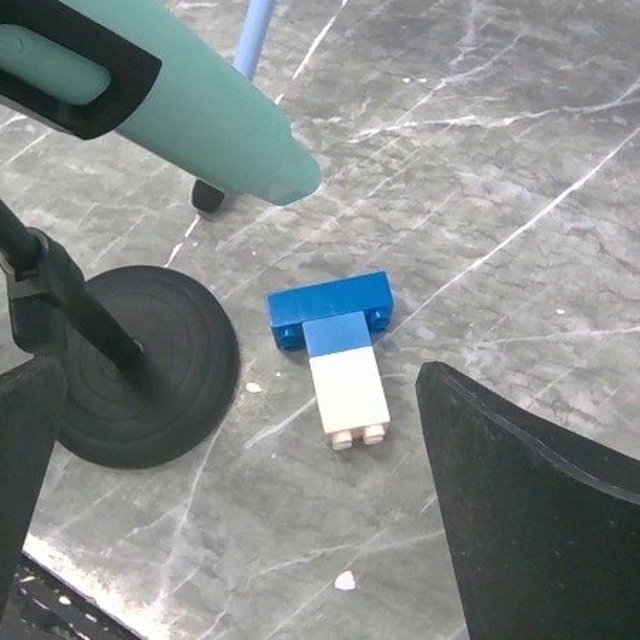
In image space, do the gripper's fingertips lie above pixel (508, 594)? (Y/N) Y.
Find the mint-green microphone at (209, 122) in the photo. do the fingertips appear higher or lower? The fingertips are lower in the photo.
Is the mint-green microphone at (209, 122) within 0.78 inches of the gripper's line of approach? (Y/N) N
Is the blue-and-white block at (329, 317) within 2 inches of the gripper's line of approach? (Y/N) N
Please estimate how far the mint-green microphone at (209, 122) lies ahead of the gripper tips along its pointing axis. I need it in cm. 6.0 centimeters ahead.
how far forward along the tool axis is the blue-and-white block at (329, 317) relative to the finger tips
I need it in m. Roughly 0.113 meters.
